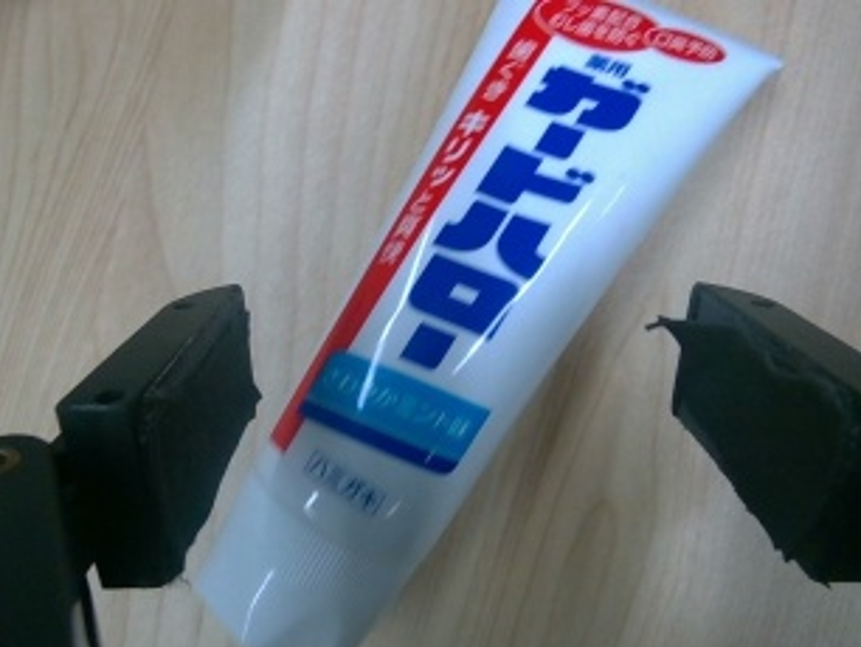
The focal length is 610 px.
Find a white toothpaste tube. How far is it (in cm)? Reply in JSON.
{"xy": [606, 85], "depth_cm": 12.3}
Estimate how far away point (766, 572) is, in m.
0.131
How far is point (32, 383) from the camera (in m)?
0.160
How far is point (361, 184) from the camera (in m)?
0.149
